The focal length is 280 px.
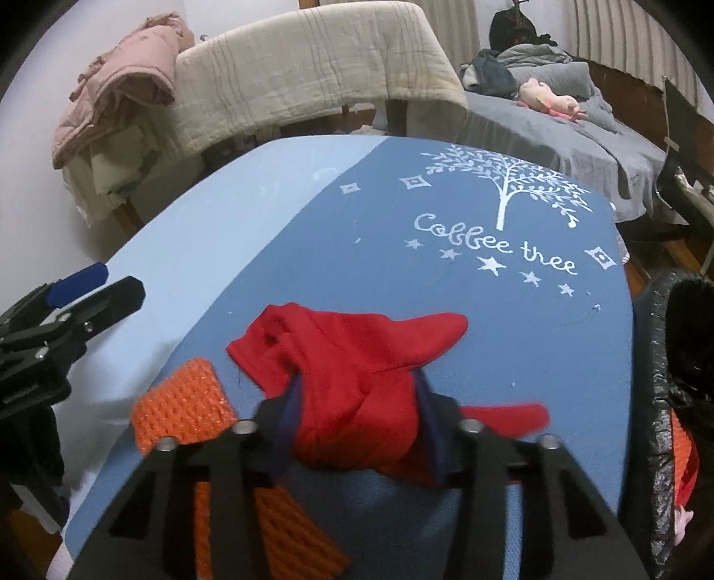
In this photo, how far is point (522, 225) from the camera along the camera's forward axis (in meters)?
0.189

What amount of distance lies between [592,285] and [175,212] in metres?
0.477

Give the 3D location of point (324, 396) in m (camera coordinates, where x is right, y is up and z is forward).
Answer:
(-0.014, -0.039, 0.113)

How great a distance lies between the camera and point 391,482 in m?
0.095

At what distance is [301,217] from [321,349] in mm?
146

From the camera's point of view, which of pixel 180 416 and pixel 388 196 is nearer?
pixel 180 416

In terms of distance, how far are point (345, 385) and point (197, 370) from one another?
0.271ft

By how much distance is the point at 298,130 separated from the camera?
191.4 cm

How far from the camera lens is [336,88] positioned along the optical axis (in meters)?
0.458

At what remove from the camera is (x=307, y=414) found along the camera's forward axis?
0.353 ft

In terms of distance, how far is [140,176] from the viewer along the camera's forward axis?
0.449 meters

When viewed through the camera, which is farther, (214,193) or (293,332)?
(214,193)

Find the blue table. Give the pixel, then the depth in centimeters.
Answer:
[277, 223], 23.2 centimeters

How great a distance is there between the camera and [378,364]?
0.127 metres

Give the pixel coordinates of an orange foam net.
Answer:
(183, 402)

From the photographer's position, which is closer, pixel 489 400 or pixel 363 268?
pixel 489 400

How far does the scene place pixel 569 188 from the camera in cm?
22.5

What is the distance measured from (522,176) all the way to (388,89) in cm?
43.1

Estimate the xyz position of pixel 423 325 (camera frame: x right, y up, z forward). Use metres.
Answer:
(0.034, -0.011, 0.138)

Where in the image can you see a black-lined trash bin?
[670,379]

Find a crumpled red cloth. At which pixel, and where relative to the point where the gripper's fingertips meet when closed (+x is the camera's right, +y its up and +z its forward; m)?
(353,362), offset (-0.003, 0.009, -0.001)
